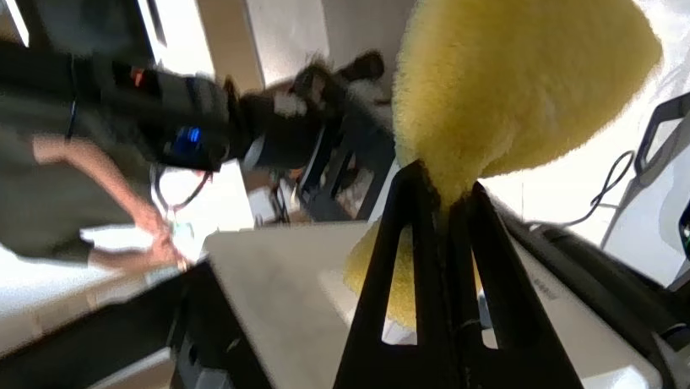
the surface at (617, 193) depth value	1068 mm
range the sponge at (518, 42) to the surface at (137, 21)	1381 mm
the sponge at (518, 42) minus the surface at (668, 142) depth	-801 mm
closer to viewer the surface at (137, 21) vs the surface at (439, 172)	the surface at (439, 172)
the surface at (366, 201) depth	560 mm
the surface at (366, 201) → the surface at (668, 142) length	655 mm
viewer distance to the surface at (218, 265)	269 mm
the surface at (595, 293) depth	401 mm
